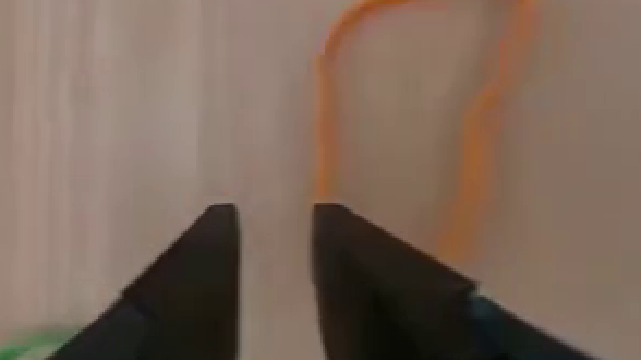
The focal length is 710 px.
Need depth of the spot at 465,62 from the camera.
Close to 146 millimeters.
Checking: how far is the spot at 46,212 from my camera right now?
I'd say 159 millimeters.
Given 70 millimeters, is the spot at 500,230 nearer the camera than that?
No
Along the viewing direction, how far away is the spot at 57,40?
Roughly 155 millimeters.
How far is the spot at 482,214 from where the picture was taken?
Roughly 149 millimeters from the viewpoint.
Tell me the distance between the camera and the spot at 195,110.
153 millimeters from the camera.
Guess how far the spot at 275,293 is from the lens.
Close to 155 millimeters.
